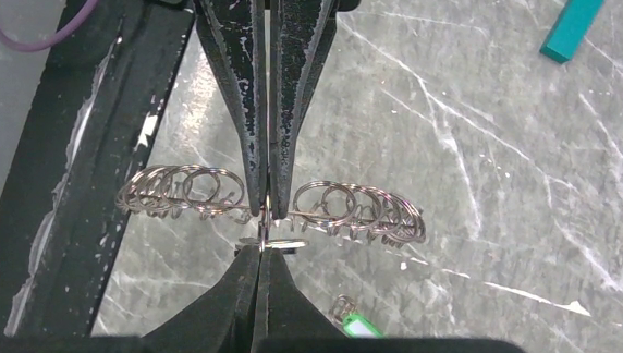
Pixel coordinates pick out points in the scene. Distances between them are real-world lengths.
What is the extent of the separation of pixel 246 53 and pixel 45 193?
378 mm

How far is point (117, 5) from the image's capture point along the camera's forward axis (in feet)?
1.451

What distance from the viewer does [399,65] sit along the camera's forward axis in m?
0.455

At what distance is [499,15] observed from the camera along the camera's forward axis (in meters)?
0.464

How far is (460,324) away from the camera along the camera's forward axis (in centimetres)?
43.7

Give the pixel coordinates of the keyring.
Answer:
(355, 211)

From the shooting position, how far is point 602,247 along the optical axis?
45.0 centimetres

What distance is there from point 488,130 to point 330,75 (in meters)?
0.156

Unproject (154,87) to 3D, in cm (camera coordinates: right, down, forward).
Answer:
(-14.9, -8.3, 44.0)

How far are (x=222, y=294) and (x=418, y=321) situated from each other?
371mm

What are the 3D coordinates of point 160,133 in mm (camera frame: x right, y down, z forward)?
(-142, -40, 438)

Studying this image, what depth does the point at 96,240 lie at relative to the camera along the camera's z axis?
0.424m

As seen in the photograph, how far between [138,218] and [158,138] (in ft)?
0.251

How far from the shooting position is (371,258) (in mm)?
438

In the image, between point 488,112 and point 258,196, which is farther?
point 488,112

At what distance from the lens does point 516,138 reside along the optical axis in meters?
0.455
